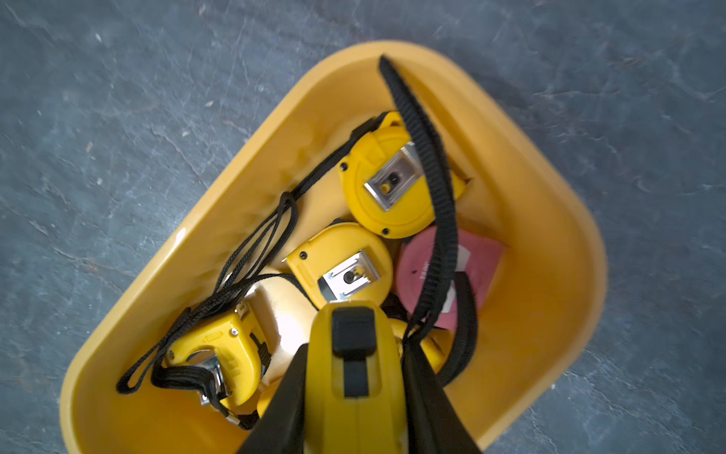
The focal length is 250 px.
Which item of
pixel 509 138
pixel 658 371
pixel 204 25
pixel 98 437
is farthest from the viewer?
pixel 658 371

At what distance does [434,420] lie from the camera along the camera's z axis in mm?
61

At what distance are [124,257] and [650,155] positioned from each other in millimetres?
362

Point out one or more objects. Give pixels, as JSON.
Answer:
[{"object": "storage box", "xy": [549, 235]}]

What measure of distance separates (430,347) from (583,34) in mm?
208

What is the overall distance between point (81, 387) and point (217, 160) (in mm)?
128

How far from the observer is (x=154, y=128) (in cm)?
16.7

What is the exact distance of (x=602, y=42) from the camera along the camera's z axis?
0.530ft

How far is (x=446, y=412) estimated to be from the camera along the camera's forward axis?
6.3 centimetres

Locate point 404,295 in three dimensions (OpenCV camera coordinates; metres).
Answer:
(0.028, 0.043, 0.154)

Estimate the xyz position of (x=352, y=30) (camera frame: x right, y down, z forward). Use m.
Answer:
(-0.003, -0.112, 0.161)

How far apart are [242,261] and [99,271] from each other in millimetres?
104

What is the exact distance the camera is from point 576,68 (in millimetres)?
163

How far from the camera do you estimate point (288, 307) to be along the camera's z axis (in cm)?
17.7

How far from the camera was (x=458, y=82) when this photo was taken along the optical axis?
10.2cm

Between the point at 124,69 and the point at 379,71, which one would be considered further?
the point at 124,69

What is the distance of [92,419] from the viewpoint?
13.0 cm

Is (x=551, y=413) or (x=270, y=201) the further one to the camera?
(x=551, y=413)
